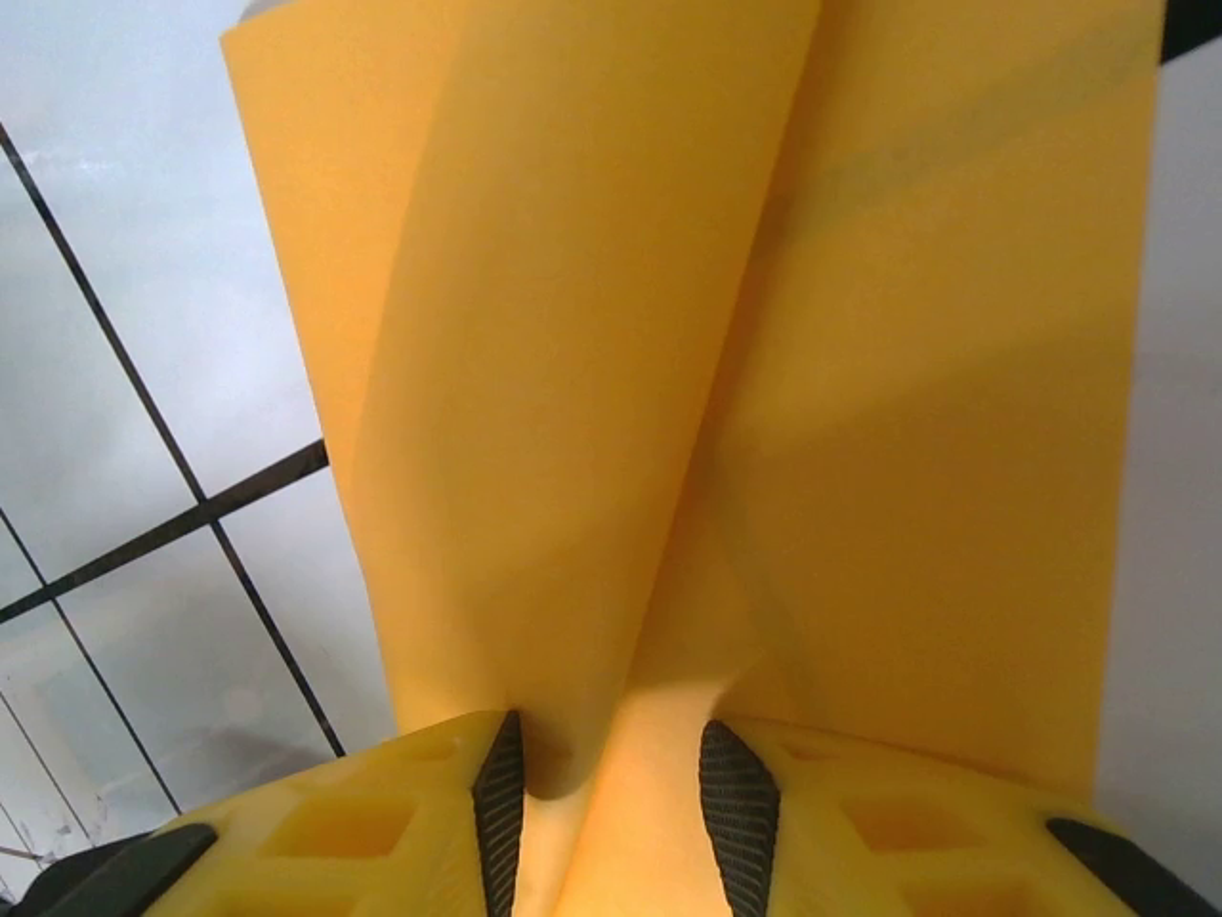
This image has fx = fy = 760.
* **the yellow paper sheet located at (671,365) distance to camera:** 7 cm
